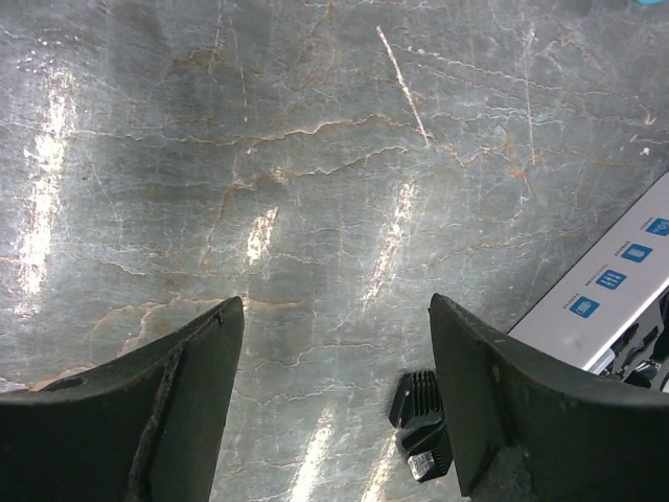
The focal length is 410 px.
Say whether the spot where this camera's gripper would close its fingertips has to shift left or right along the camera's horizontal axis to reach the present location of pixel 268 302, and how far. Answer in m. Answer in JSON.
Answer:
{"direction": "left", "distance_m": 0.038}

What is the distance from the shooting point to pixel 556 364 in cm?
8.6

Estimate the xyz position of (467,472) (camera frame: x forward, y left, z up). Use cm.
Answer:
(10.5, -3.3, -5.7)

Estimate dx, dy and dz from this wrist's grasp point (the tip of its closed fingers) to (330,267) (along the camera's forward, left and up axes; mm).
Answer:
(87, 4, 10)

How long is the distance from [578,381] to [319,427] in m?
0.23

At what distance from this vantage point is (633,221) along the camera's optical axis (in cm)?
32.4

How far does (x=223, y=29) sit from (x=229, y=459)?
0.782 ft

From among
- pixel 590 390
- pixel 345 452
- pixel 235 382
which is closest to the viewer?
pixel 590 390

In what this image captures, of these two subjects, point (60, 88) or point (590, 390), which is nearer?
point (590, 390)

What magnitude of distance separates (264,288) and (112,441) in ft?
0.53

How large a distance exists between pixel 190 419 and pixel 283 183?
13.4 cm

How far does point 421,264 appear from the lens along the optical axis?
0.26 meters

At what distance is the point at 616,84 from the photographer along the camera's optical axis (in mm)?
281

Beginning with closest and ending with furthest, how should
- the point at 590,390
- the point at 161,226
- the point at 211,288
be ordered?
the point at 590,390 < the point at 161,226 < the point at 211,288

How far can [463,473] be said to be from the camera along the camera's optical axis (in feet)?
0.35

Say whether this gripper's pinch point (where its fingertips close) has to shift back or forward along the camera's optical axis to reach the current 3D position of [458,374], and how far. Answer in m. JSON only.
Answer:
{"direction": "back", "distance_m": 0.037}

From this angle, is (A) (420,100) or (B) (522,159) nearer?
(A) (420,100)

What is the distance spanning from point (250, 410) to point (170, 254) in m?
0.11

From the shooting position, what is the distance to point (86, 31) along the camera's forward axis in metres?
0.15

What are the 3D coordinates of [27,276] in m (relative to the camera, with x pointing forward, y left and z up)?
(0.174, 0.134, -0.010)

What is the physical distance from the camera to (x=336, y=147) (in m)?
0.21

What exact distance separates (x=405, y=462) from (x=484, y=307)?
14.2 centimetres

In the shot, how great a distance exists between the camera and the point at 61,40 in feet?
0.50

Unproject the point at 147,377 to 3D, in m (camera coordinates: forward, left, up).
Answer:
(0.077, 0.036, -0.024)

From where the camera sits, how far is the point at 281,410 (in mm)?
257

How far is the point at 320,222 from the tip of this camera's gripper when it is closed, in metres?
0.08

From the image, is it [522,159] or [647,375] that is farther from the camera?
[647,375]
